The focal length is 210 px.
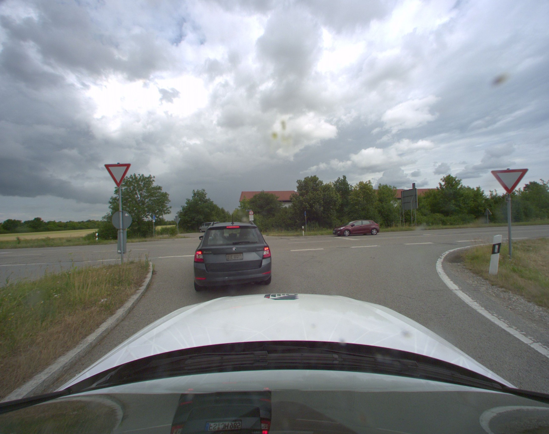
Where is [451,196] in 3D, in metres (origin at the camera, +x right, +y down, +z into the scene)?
(28.21, -3.02, 33.53)

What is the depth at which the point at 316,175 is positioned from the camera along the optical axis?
1249 inches

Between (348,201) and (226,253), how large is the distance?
36639mm

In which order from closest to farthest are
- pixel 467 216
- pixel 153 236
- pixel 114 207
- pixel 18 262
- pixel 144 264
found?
pixel 144 264
pixel 18 262
pixel 114 207
pixel 153 236
pixel 467 216

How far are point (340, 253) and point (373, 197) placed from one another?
2659 centimetres

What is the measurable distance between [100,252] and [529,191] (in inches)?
2419

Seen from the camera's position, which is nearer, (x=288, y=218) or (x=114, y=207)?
(x=114, y=207)

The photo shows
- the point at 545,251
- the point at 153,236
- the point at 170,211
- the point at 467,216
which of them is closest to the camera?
the point at 545,251

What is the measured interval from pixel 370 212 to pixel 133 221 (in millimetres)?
33173

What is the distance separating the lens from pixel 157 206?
1250 inches

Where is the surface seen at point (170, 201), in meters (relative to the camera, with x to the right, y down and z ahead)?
(-15.82, -2.14, 30.07)

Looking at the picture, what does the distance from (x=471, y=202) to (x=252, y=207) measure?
117 feet

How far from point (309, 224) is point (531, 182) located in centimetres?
5033

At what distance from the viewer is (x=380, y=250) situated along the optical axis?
29.2 feet

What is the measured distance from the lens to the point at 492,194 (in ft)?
125

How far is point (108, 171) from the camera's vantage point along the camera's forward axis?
253 inches

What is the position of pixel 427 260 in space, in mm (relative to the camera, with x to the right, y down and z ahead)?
(4866, 1431, 6691)

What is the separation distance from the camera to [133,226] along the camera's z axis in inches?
1087

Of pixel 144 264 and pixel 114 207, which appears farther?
pixel 114 207

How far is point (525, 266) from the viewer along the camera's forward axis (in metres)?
5.54

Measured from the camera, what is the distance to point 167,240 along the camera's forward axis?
2285 centimetres

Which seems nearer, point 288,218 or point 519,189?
point 288,218

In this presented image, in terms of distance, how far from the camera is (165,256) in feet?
30.8
